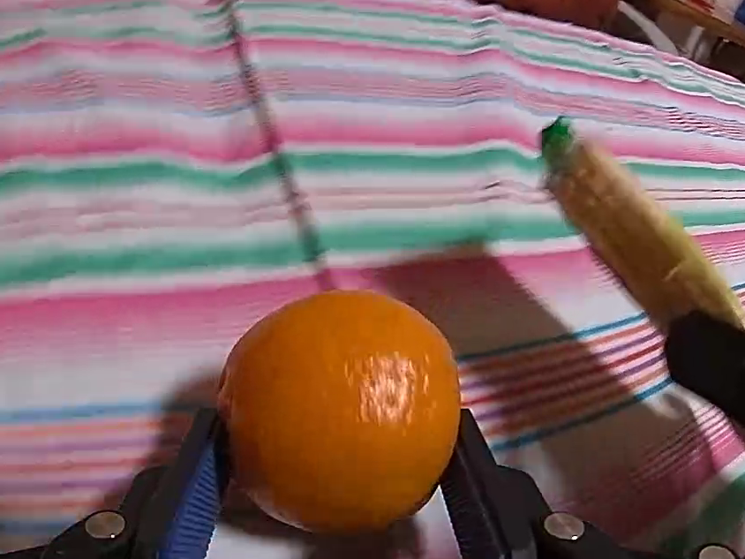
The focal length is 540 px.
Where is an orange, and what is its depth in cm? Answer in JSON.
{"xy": [336, 398], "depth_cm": 9.3}
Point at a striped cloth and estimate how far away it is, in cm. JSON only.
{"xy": [140, 163], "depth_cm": 19.3}
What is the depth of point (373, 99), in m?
0.25
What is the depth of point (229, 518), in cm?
11.6
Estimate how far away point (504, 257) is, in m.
0.19
